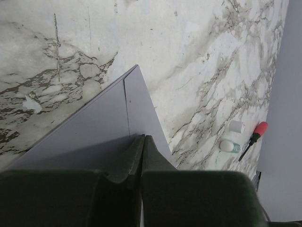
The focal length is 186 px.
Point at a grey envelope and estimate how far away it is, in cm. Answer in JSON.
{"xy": [90, 137], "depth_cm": 11.7}
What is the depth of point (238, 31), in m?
0.268
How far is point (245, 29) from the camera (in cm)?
28.9
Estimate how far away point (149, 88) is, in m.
0.150
